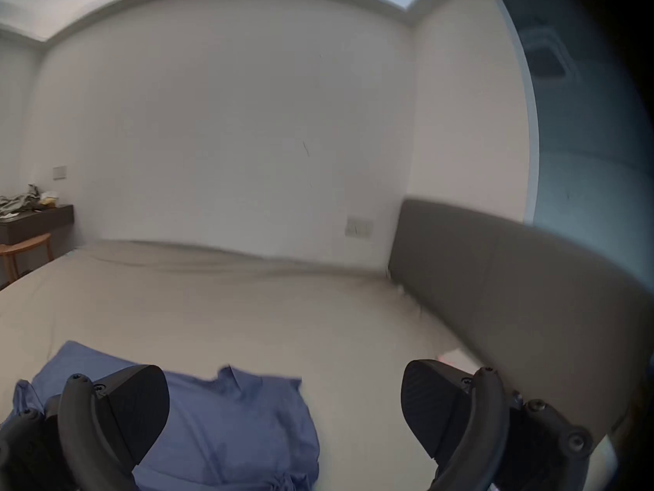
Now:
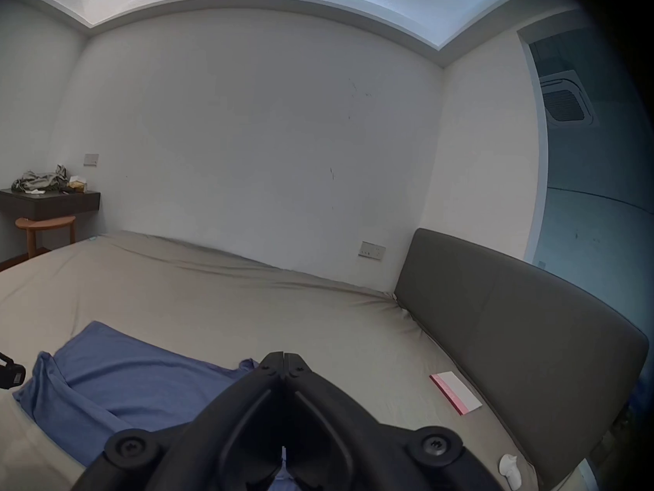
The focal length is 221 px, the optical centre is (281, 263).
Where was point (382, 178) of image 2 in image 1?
[361, 150]
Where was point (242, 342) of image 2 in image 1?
[222, 345]
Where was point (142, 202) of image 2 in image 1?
[115, 208]
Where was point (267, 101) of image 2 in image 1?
[229, 85]
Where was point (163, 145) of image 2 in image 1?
[128, 146]
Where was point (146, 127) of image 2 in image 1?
[109, 131]
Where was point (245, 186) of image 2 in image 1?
[217, 175]
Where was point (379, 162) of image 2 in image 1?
[356, 133]
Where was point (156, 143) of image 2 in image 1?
[121, 145]
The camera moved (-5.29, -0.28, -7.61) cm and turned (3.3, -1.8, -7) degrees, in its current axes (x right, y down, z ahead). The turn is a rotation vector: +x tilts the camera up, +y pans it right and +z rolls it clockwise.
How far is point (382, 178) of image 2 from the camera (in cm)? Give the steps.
Same point in image 1: (361, 150)
Lens distortion: too large to triangulate
Depth ≈ 123.7 cm
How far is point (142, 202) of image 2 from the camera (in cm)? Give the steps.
Same point in image 1: (115, 208)
Lens distortion: too large to triangulate
Depth ≈ 128.9 cm
